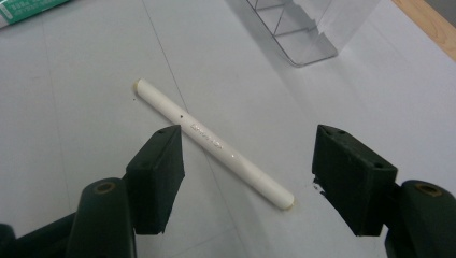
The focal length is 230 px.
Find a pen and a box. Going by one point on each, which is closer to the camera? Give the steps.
Pen: pixel (215, 142), depth ≈ 16.5 cm
Box: pixel (300, 27), depth ≈ 19.6 cm
Compare the depths: 16.5 < 19.6
Closer to the camera: pen
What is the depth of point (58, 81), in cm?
18.4
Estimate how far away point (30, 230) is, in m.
0.137
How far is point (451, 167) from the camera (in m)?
0.197
